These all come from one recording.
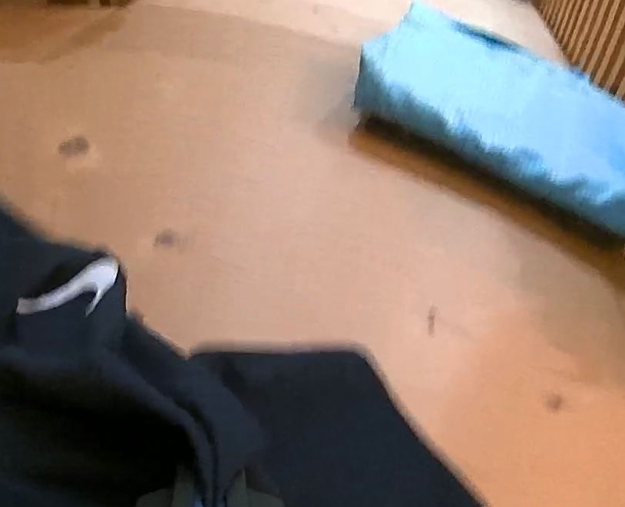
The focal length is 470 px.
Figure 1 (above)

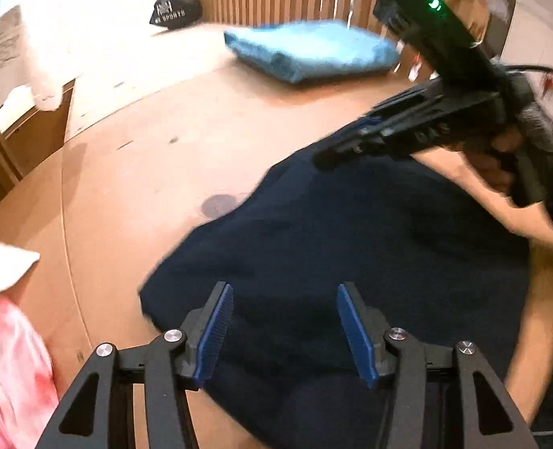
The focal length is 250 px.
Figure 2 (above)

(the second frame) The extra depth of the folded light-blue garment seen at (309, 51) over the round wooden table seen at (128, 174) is 92 mm.
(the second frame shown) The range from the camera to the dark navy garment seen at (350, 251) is 183 mm.
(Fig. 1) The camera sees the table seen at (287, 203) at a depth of 357 mm.
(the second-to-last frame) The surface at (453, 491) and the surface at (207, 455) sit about 179 mm from each other.
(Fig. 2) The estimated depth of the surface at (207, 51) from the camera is 502 mm.
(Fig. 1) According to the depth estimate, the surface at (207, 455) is 100 mm from the camera.
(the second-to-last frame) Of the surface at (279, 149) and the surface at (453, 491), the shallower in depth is the surface at (453, 491).
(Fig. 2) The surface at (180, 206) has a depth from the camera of 220 mm.
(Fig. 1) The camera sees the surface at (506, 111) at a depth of 427 mm.
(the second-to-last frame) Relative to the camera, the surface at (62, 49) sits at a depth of 507 mm.
